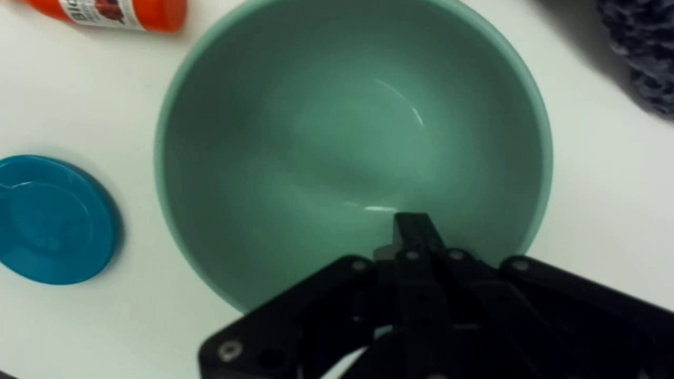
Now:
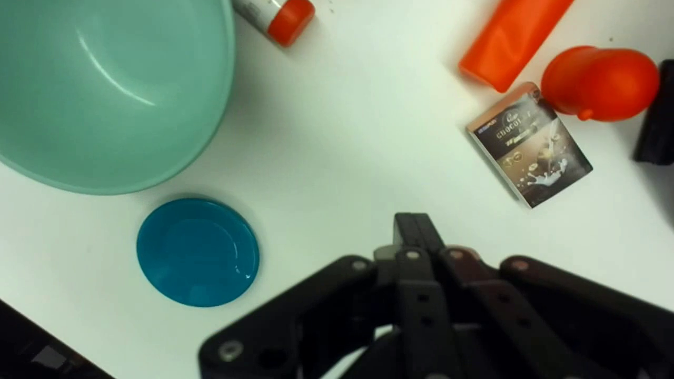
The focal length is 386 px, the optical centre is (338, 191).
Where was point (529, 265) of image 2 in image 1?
on the gripper
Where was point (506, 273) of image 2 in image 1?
on the gripper
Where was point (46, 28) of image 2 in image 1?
out of view
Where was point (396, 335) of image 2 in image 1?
on the gripper
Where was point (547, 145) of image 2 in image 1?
out of view
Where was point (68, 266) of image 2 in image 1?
out of view
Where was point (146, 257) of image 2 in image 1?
out of view
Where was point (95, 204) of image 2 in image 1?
out of view
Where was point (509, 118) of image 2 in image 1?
out of view
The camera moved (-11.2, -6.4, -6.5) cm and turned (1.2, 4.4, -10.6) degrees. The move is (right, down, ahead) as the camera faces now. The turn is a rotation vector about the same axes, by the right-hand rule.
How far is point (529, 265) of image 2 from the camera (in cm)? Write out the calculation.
In image 1: it moves with the camera, so can't triangulate
Depth ~ 11.9 cm
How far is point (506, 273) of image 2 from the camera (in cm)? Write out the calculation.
In image 1: it moves with the camera, so can't triangulate
Depth ~ 11.9 cm
